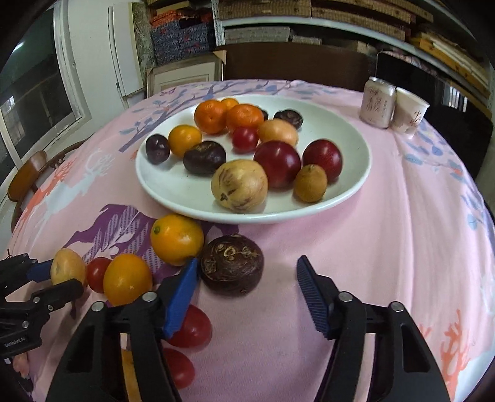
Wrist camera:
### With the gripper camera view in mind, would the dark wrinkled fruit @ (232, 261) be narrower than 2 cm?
No

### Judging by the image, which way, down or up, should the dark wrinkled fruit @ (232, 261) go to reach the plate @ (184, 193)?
Up

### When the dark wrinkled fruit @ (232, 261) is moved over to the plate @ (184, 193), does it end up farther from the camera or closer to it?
Farther

